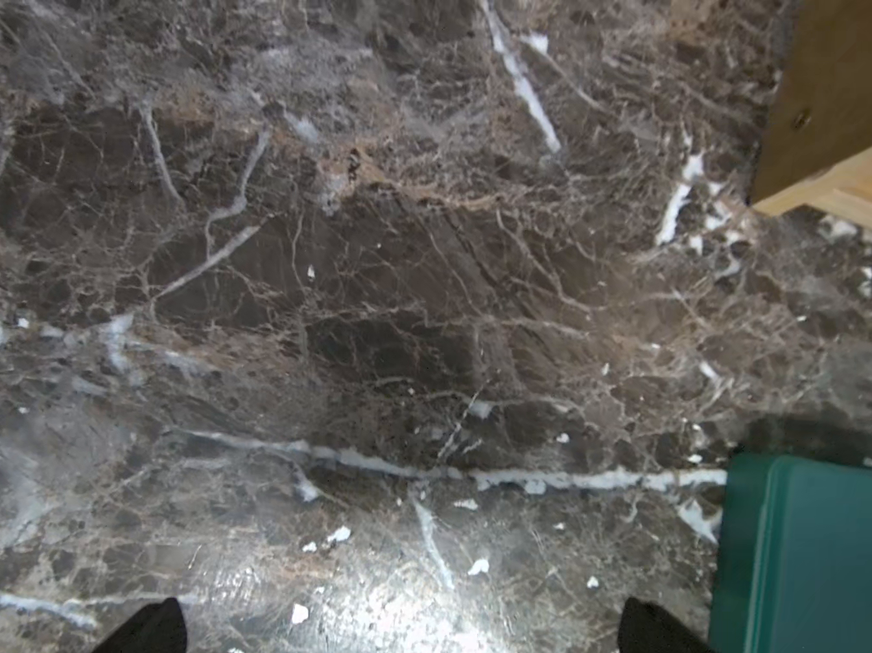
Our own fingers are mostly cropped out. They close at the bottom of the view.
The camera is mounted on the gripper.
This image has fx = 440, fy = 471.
how far in front of the tool tip is the green case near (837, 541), along the approach
[metres] about 0.051m
Should the end effector go left or right so it's aligned with the green case? right
